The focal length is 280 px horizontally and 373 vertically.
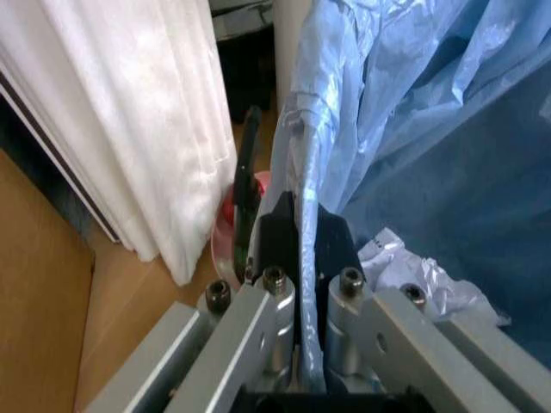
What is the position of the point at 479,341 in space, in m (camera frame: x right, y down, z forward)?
(0.052, 0.025, 0.071)

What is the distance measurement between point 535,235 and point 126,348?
55.0cm

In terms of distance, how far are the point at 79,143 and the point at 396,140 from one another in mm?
375

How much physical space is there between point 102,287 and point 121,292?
0.137 ft

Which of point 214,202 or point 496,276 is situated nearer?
point 496,276

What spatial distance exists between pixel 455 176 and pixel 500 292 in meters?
0.08

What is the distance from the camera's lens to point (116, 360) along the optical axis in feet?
1.54

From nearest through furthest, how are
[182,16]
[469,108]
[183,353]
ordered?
[183,353] < [469,108] < [182,16]

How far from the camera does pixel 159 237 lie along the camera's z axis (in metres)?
0.41

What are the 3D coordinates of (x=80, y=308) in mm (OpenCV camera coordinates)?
(-340, 131, 489)

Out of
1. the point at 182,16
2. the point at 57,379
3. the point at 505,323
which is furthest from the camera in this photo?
the point at 57,379

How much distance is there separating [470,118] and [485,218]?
0.07 m

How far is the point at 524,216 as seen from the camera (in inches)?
8.20

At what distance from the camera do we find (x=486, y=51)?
16.7cm

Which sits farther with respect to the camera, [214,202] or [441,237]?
[214,202]

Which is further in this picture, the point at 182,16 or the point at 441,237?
the point at 182,16

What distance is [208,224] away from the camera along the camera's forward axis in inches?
21.14

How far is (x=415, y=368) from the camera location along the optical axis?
0.214ft

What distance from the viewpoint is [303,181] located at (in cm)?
10.3

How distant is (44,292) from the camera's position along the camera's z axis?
0.41 metres

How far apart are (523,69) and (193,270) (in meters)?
0.48

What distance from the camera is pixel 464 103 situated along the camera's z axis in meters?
0.19

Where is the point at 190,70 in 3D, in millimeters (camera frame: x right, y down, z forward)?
(-115, -144, 387)
